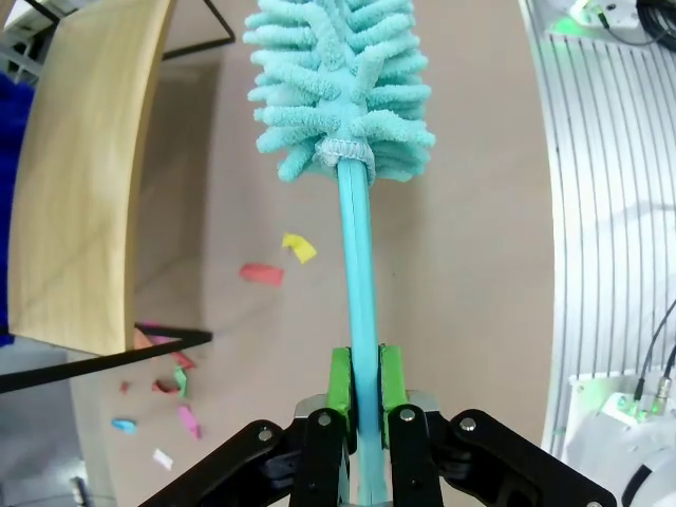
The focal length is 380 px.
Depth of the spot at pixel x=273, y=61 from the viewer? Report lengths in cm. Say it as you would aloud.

Twelve centimetres

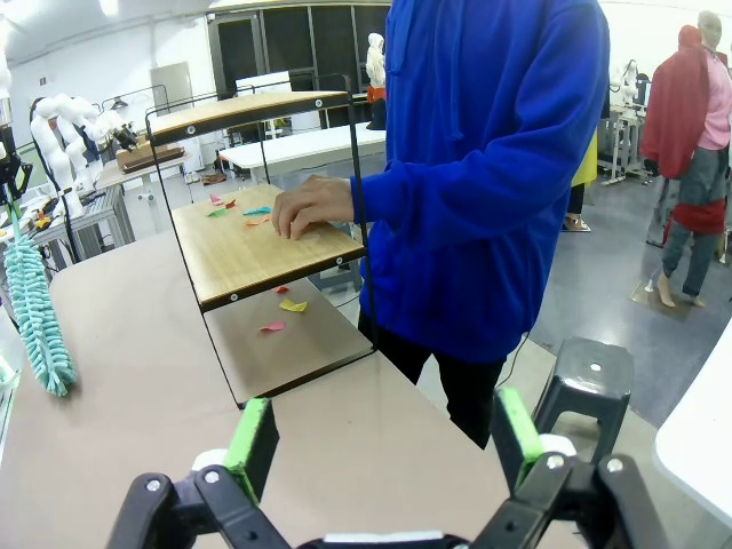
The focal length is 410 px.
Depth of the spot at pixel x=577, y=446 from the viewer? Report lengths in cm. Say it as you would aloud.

One hundred nineteen centimetres

